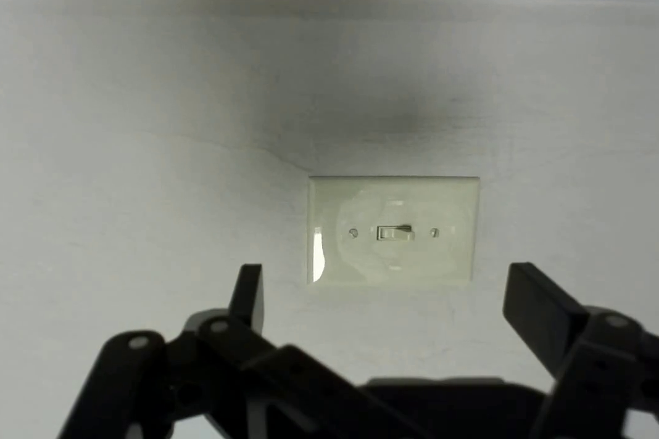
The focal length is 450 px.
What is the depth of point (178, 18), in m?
0.294
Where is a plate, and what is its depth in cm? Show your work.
Location: (422, 261)
Edges: (308, 232), (476, 232)
Apparent size = 476 − 308 = 168 px
True size ≈ 12.3 cm
Depth = focal length × true size ÷ apparent size = 450 × 12.3 ÷ 168 = 32.9 cm
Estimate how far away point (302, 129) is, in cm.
31.1
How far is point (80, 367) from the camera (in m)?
0.328
